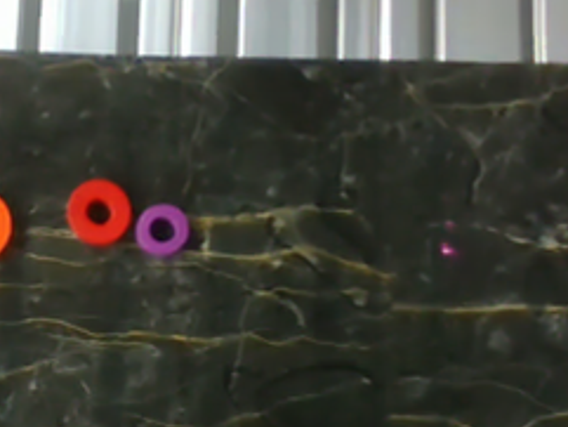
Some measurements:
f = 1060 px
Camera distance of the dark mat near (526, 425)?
41.7 cm or so.
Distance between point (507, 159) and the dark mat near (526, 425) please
It comes to 10.2 cm.
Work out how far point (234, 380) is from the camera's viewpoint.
Somewhere near 40.2 cm.
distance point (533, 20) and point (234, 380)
That's roughly 18.9 cm.
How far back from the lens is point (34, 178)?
40.5 cm from the camera.
